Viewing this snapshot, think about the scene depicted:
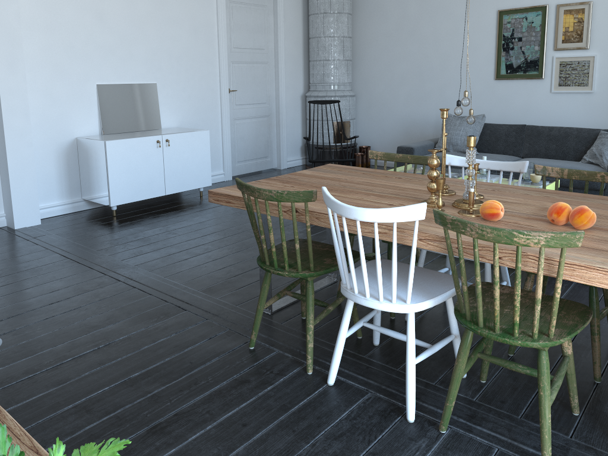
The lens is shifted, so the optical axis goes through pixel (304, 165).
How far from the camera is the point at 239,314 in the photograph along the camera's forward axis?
2850mm

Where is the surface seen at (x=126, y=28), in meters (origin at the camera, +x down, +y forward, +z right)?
(-1.42, 5.40, -1.84)

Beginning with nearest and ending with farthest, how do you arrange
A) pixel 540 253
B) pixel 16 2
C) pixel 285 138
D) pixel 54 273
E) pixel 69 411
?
pixel 540 253, pixel 69 411, pixel 54 273, pixel 16 2, pixel 285 138

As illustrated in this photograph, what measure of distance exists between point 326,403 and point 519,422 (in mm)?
721

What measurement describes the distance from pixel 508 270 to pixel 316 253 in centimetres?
162

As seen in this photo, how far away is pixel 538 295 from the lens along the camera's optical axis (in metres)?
1.60

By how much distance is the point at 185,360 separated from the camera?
2405mm

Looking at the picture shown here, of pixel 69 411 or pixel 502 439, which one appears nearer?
pixel 502 439

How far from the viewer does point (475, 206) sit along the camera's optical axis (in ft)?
7.25

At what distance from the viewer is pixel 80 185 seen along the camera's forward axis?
17.0ft

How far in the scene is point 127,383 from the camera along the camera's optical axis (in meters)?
2.23

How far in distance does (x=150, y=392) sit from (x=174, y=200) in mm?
3525

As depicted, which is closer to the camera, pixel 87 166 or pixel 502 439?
pixel 502 439

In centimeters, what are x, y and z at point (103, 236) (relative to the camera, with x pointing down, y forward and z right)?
(59, 435, -167)

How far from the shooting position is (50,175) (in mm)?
4956

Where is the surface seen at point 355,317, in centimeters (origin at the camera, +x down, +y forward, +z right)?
(74, 255, 25)

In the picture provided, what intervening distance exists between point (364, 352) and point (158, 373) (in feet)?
3.07

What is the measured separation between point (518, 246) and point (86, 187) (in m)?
4.49

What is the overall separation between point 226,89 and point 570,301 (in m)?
5.15

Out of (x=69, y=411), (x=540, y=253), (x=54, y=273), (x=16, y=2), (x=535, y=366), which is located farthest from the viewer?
(x=16, y=2)

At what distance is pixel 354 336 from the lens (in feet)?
8.51

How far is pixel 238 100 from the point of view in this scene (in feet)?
22.1

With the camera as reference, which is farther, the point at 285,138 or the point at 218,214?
the point at 285,138
